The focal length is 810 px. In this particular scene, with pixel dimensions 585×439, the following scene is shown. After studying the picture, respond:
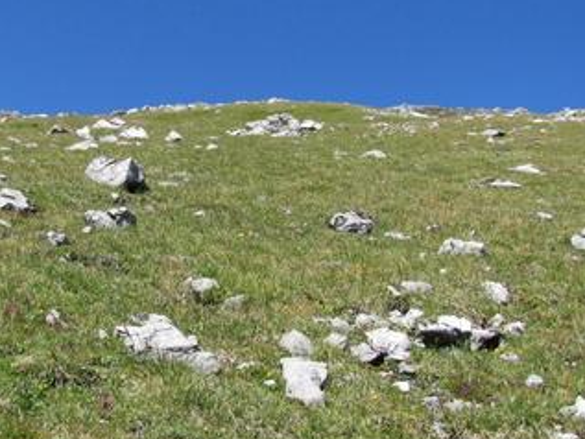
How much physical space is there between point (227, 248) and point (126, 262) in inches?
112

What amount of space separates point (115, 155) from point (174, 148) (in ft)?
15.5

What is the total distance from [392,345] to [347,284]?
10.2 feet

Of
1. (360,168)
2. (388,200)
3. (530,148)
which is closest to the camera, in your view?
(388,200)

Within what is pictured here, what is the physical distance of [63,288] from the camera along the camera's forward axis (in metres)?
13.7

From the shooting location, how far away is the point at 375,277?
1685 centimetres

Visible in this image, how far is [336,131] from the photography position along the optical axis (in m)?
46.2

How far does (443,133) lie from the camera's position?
44.4 meters

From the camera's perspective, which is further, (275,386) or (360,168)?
(360,168)

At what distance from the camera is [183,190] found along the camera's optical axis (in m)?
24.8

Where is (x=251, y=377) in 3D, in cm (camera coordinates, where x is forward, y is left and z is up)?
(1166, 60, -226)

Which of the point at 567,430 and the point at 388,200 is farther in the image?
the point at 388,200

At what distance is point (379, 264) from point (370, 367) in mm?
5284

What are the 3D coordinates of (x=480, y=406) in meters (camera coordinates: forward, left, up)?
(11.43, -2.53, -2.54)

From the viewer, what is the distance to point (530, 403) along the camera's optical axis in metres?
11.5

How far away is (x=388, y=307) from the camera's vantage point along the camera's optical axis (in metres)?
15.1

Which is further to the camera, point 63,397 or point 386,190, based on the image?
point 386,190

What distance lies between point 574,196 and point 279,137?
1810cm

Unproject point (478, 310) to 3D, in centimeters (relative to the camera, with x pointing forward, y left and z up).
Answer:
(1535, -338, -167)

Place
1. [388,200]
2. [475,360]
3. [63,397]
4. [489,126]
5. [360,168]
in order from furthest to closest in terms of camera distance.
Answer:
[489,126]
[360,168]
[388,200]
[475,360]
[63,397]

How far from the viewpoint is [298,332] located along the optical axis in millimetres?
13339

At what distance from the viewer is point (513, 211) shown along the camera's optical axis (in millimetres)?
24558

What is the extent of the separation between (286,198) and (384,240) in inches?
224
